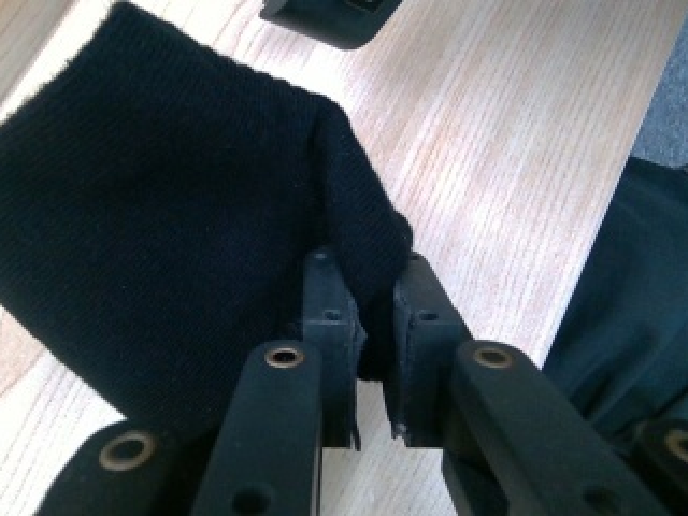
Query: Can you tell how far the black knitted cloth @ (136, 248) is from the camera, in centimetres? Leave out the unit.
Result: 7.5
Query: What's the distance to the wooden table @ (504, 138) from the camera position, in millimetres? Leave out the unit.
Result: 141
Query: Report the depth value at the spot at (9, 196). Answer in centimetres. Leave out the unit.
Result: 6.6
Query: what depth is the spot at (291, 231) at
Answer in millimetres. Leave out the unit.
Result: 87
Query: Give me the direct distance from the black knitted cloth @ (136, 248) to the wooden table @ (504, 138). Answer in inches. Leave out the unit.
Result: 4.3
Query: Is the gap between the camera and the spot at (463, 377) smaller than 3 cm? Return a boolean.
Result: False
